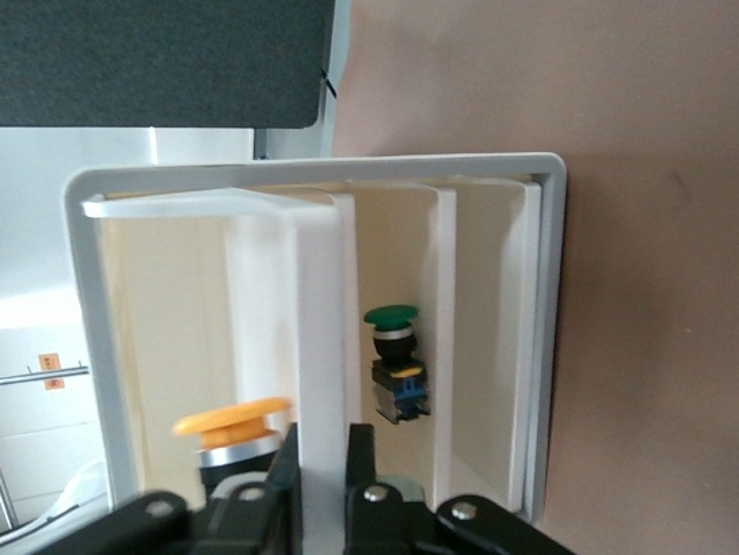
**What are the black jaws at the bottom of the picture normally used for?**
Gripping and holding objects

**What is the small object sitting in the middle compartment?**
A green push button

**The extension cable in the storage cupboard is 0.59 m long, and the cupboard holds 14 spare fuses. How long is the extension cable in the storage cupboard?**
The extension cable is 0.59 m long.

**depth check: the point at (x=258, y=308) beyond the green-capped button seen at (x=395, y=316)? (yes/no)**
No

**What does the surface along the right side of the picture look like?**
Plain, tan-brown surface

